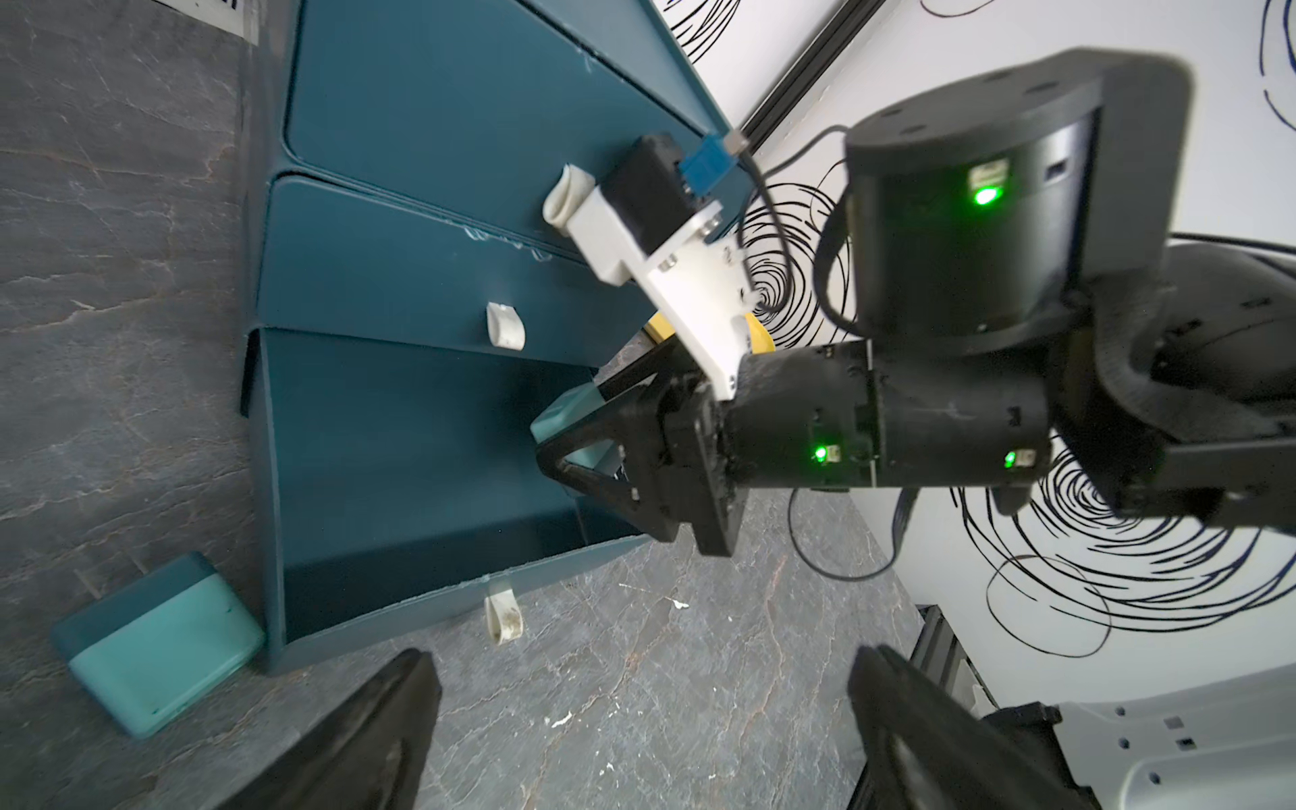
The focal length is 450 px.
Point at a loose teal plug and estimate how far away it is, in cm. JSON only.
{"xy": [158, 642], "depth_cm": 16.1}
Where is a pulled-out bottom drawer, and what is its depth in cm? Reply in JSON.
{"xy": [421, 491], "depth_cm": 26.9}
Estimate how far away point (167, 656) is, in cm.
16.1
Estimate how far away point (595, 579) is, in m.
0.317
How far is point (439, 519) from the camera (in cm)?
26.7
